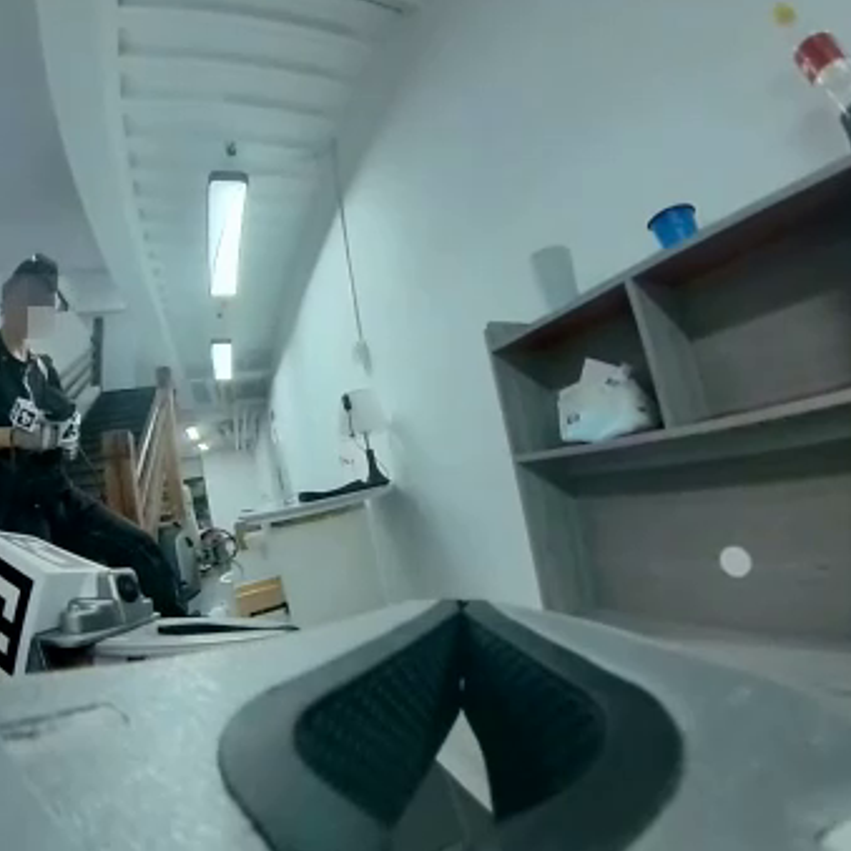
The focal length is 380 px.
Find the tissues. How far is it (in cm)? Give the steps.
Location: (603, 400)
Edges: (557, 411), (639, 387)
Span in the image = √((639 - 557)² + (411 - 387)²) = 85 px
Actual span ≈ 13.8 cm
Depth = focal length × actual span / span in the image = 380 × 13.8 / 85 = 61.7 cm
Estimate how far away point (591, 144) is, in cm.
61.1
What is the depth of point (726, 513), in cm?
49.5
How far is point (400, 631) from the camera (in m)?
0.093
